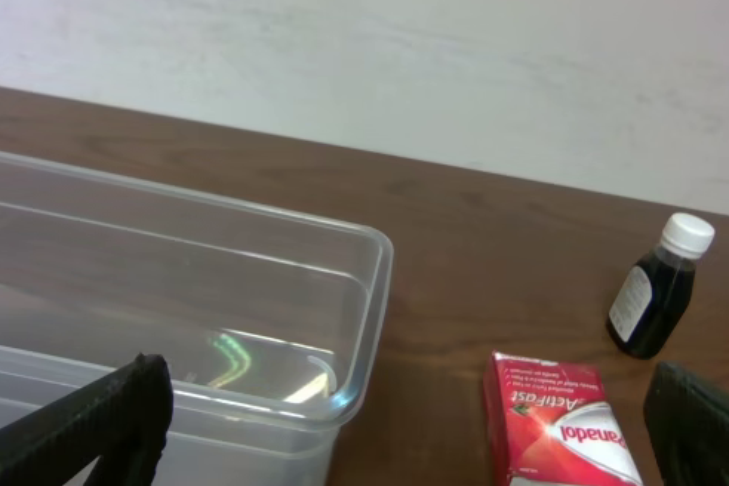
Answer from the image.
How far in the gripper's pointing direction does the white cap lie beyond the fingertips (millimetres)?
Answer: 224 millimetres
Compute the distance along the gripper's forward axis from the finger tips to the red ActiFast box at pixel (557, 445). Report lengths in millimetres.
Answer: 105 millimetres
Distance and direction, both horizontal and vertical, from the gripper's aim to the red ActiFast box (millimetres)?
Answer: 77 millimetres to the right and 136 millimetres down
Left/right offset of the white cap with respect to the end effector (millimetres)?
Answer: 191 millimetres to the right
